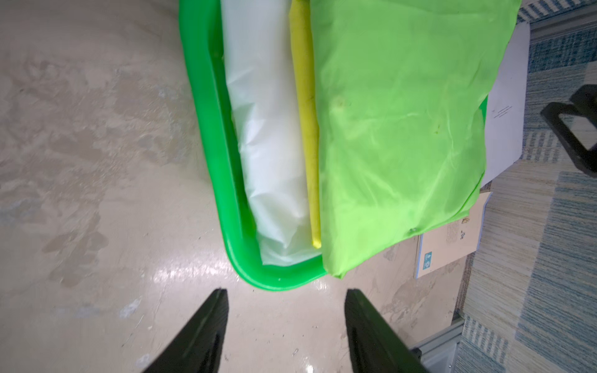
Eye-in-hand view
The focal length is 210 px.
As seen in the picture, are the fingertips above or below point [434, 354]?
Above.

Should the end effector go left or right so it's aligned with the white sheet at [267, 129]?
Left.

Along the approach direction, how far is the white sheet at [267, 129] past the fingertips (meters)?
~0.121 meters.

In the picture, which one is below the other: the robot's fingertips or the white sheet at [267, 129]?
The robot's fingertips.

